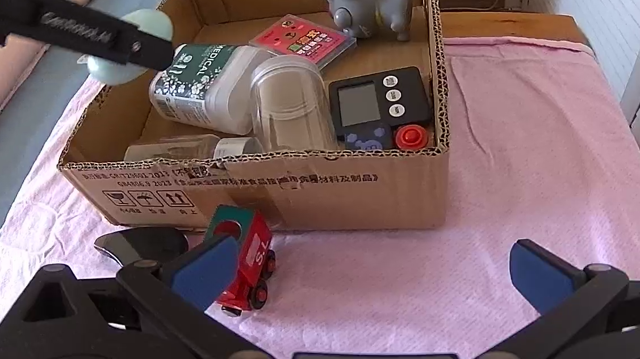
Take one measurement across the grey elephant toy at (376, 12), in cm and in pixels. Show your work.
Actual span ~ 6.7 cm
Endpoints: (331, 14), (411, 11)
Apparent span = sqrt((411 - 331)**2 + (14 - 11)**2) = 80 px
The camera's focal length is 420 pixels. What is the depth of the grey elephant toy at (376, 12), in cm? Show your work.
Depth = focal length * actual span / apparent span = 420 * 6.7 / 80 = 35.2 cm
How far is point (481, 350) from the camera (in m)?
0.206
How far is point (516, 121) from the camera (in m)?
0.310
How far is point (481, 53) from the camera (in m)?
0.367
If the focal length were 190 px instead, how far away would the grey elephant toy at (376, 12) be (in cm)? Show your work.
Depth = focal length * actual span / apparent span = 190 * 6.7 / 80 = 15.9 cm
